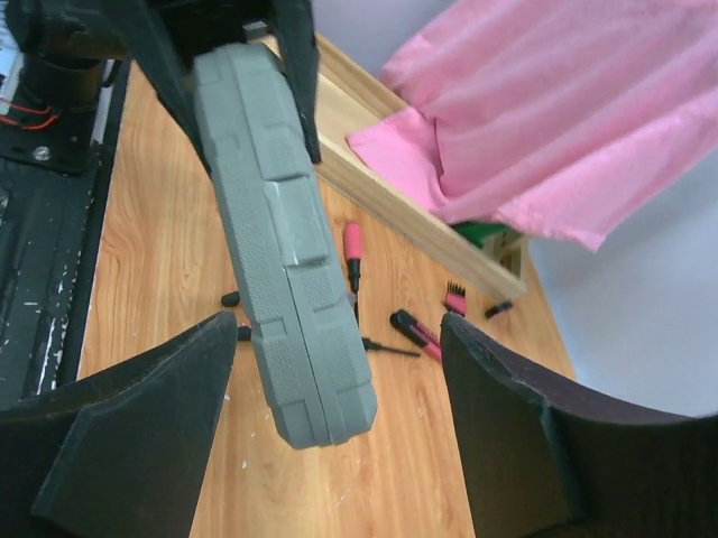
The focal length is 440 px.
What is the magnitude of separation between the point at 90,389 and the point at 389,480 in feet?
1.398

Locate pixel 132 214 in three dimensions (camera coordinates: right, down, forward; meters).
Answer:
(-0.226, -0.052, 0.440)

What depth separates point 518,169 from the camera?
54.9cm

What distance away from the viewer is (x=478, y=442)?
4.20 inches

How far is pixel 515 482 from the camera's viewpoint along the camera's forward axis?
83 millimetres

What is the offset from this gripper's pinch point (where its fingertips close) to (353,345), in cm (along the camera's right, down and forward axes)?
(0.6, 1.5, 4.3)

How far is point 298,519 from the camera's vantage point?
0.384 meters

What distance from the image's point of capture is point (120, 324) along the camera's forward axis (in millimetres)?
383

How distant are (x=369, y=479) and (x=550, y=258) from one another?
1.865ft

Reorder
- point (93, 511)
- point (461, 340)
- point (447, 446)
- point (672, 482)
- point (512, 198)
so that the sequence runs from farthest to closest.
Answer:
point (512, 198), point (447, 446), point (461, 340), point (93, 511), point (672, 482)

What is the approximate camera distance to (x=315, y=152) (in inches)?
9.19

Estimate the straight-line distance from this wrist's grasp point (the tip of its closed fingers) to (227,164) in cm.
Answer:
9.9

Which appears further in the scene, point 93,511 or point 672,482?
point 93,511

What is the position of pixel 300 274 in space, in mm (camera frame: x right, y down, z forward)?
(-25, 4, 193)

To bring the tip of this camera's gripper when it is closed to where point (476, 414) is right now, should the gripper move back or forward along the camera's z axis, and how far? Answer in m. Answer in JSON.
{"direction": "back", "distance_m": 0.041}

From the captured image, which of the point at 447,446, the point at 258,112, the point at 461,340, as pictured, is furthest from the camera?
the point at 447,446

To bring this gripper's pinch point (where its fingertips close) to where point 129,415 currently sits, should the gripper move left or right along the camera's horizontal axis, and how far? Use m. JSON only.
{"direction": "left", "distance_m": 0.036}

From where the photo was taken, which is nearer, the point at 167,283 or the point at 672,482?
the point at 672,482

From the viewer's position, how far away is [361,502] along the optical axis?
0.422 metres

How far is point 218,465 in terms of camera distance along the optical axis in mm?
370

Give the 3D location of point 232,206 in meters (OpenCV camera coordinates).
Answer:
(-0.056, -0.027, 0.197)

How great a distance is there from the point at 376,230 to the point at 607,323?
417 mm

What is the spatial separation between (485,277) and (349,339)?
0.513m

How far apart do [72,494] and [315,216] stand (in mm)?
147

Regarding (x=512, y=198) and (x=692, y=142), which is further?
(x=512, y=198)

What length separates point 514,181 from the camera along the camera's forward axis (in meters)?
0.551

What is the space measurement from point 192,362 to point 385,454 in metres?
0.399
